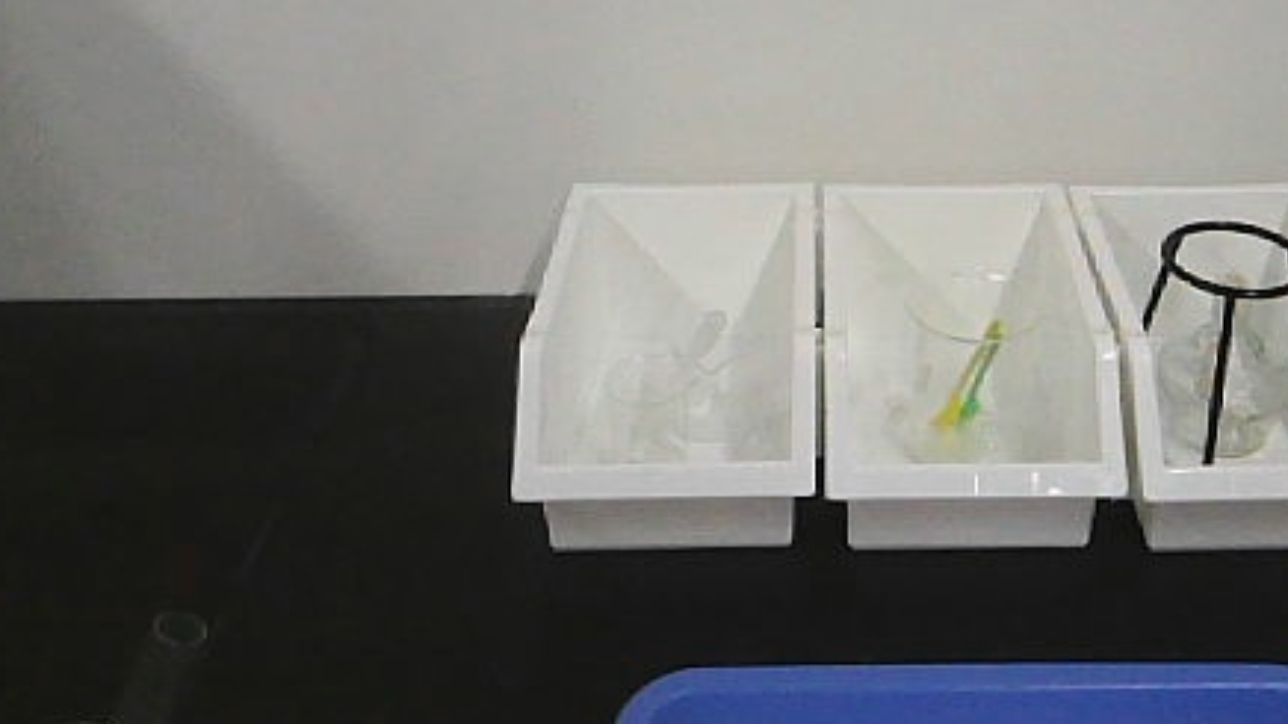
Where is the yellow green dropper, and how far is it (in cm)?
(961, 409), 86.0 cm
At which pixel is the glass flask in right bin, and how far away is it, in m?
(1262, 427), 0.869 m
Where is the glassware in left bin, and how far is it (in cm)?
(680, 406), 88.0 cm
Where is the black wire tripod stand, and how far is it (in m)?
(1171, 273), 0.927 m
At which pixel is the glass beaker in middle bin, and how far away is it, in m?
(964, 344), 0.943 m
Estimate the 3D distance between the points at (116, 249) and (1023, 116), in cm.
62.9
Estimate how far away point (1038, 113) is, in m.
0.973
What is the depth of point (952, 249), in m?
0.932
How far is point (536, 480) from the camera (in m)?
0.742
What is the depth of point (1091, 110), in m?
0.970
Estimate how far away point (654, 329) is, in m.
0.956
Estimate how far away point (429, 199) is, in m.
0.986
